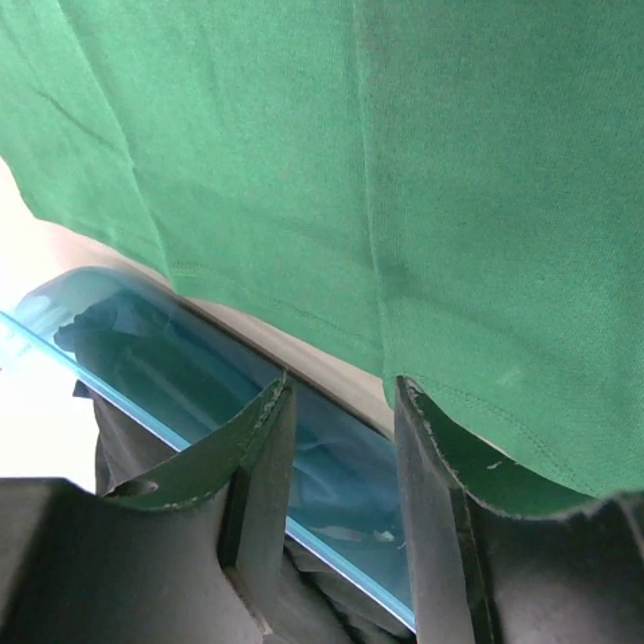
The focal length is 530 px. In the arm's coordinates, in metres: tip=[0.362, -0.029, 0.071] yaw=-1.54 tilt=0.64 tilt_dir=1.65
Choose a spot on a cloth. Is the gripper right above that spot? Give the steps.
Cloth: at (495, 201)
Going straight down, the gripper lands at: (430, 288)
Gap right in the image ≈ 0.013 m
Gap up in the image ≈ 0.042 m
Image right, in the arm's axes = (cos(yaw), sin(yaw)) = (cos(-1.54), sin(-1.54)) = (0.031, -1.000)
Image up, in the arm's axes = (-sin(yaw), cos(yaw)) = (1.000, 0.031)
Move = gap right * image right + gap up * image up = 0.013 * (0.031, -1.000) + 0.042 * (1.000, 0.031) = (0.042, -0.012) m
Target = tip + move = (0.362, -0.029) + (0.042, -0.012) = (0.404, -0.041) m
Length of the move = sqrt(0.042^2 + (-0.012)^2) = 0.044 m
Lined up (within 0.02 m)? 0.044 >= 0.02, so no
